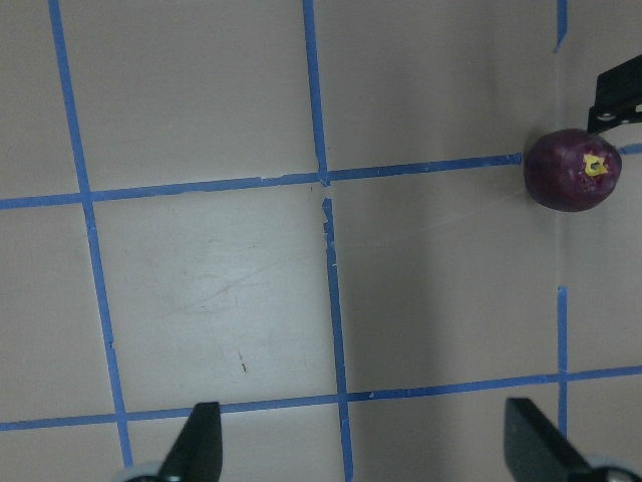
Prompt: Can you tell how far the maroon apple at (572,169) is from the camera, in cm? Just the number.
Response: 39.7

Prompt: How far does the point at (452,450) sit from the maroon apple at (572,169), in cm? Just the number.
Response: 32.2

Prompt: What distance separates the point at (3,292) from the camera, in cm? Just the number.
Response: 47.6

